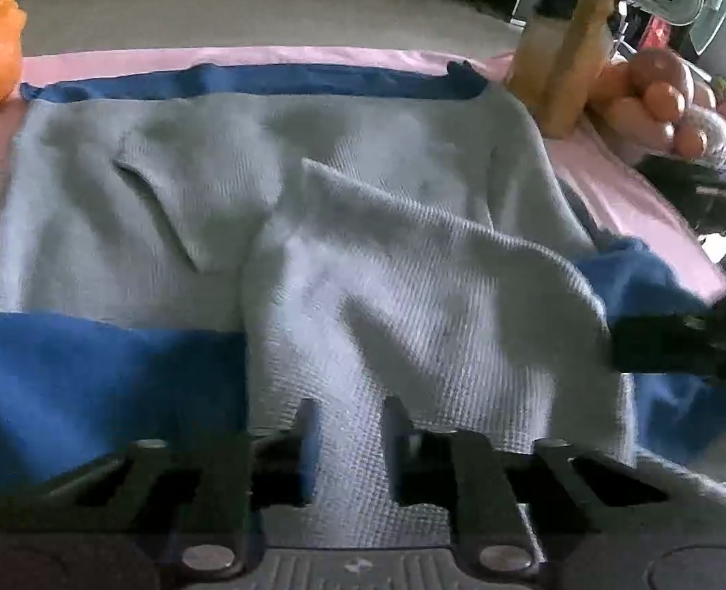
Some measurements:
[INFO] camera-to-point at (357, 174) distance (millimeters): 336
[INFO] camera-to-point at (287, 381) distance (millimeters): 202
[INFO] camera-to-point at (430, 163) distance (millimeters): 367
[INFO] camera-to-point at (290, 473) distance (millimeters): 93
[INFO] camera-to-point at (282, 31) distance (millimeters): 1448
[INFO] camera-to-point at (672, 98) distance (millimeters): 416
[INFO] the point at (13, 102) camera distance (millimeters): 338
